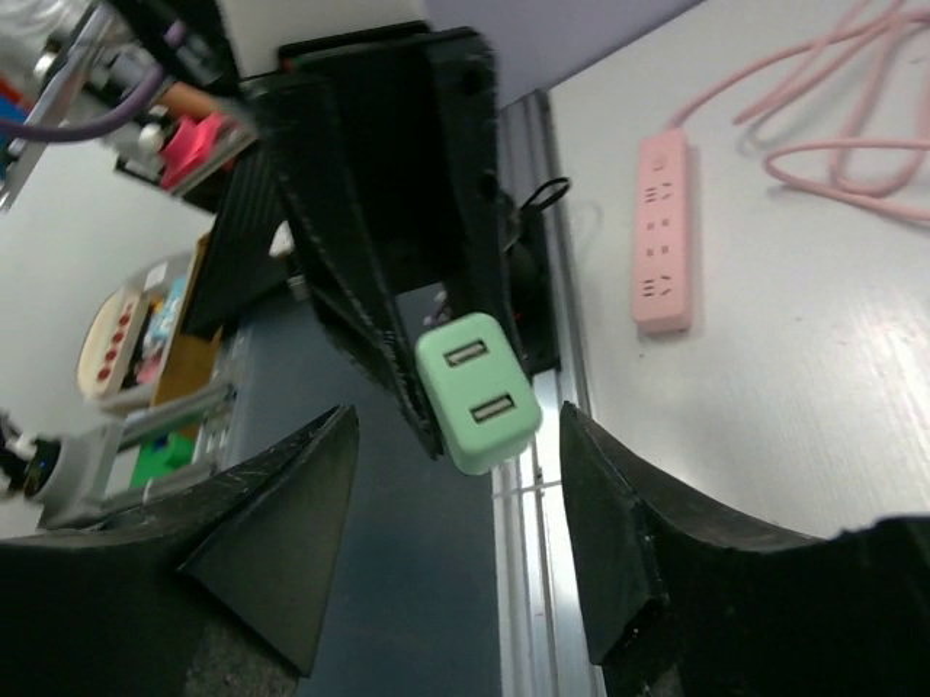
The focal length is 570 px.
**To nest the pink power strip located at (663, 224) onto the teal plug located at (480, 391), which horizontal direction must the pink power strip located at (663, 224) move as the camera sees it: right or left?**
left

**When the gripper slides sideways to push the pink power strip located at (663, 224), which side of the gripper leads, right or left, from the camera's view?**
right

